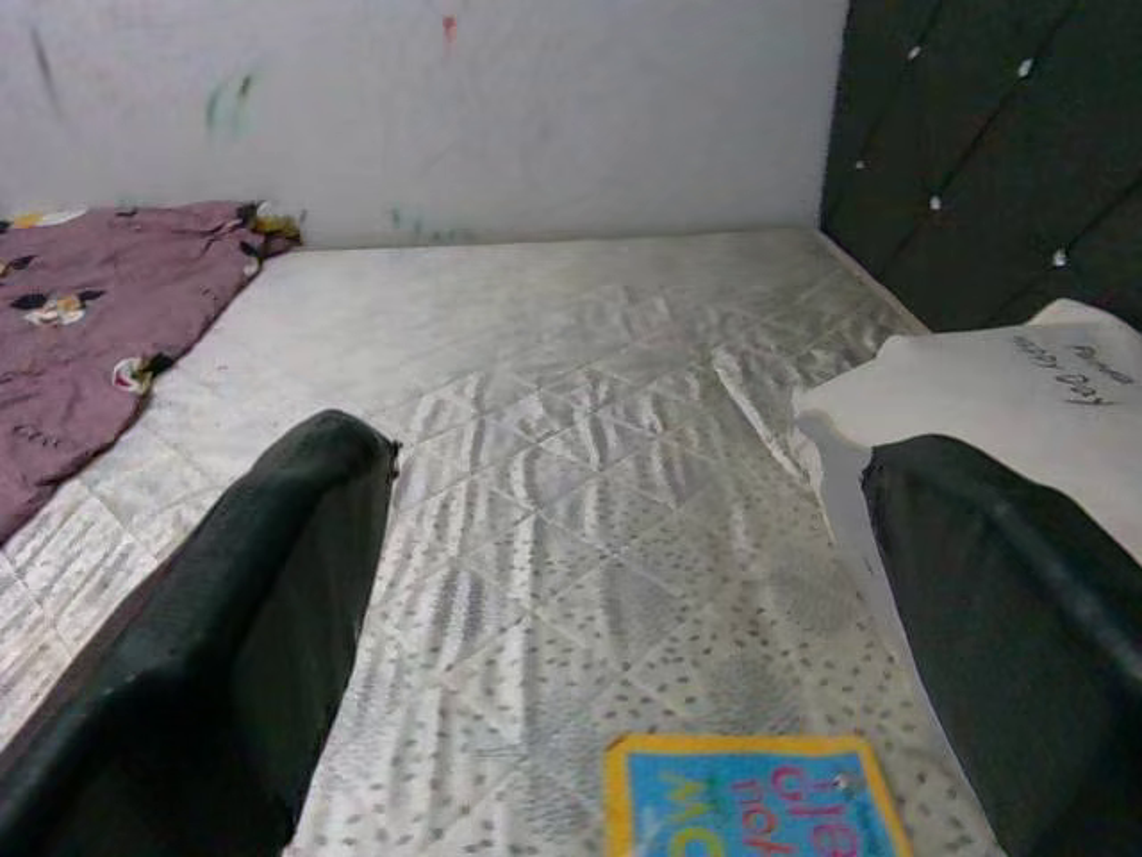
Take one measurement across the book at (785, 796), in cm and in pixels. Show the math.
Real span ≈ 18.8 cm
Edge pixels: (605, 796), (891, 796)
Span in pixels = 891 - 605 = 286 px
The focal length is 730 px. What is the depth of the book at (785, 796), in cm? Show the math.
Depth = focal length · real span / span in pixels = 730 · 18.8 / 286 = 48.0 cm
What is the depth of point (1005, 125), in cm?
86.5
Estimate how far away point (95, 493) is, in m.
0.81
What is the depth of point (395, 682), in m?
0.57
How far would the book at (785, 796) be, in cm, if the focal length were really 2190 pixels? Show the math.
Depth = focal length · real span / span in pixels = 2190 · 18.8 / 286 = 144.0 cm
